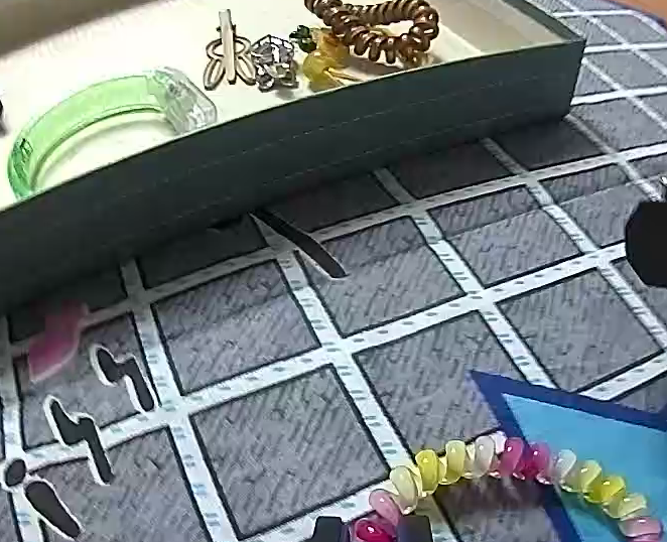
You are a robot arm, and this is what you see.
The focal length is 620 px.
**Question:** please estimate depth for point column 229, row 320
(Unit: centimeters)
**Answer:** about 16.4cm

**Question:** Distance of point column 382, row 270 from the lens (centimeters)?
**Answer:** about 17.5cm

**Question:** Of point column 42, row 148 and point column 55, row 323, which lies nearer to the camera?
**Answer:** point column 55, row 323

